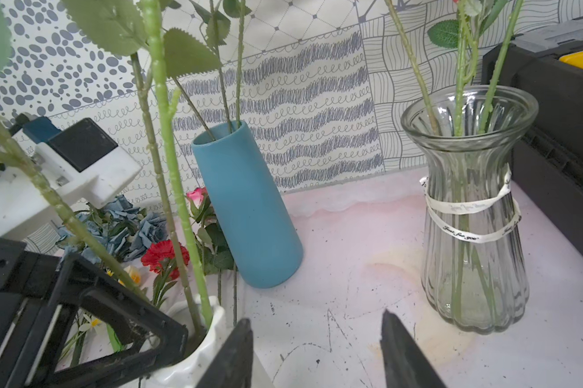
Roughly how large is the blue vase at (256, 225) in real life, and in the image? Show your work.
Real span ≈ 22.1 cm
Edge pixels: (213, 126), (281, 282)
Span in the image = √((281 − 213)² + (282 − 126)²) = 170 px
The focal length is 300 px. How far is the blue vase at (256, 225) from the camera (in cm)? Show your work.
Distance = focal length × real span / span in the image = 300 × 22.1 / 170 = 39.0 cm
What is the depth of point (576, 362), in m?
0.264
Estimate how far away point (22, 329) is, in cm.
12.0
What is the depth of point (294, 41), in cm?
52.4
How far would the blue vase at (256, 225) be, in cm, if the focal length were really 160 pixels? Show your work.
Distance = focal length × real span / span in the image = 160 × 22.1 / 170 = 20.8 cm
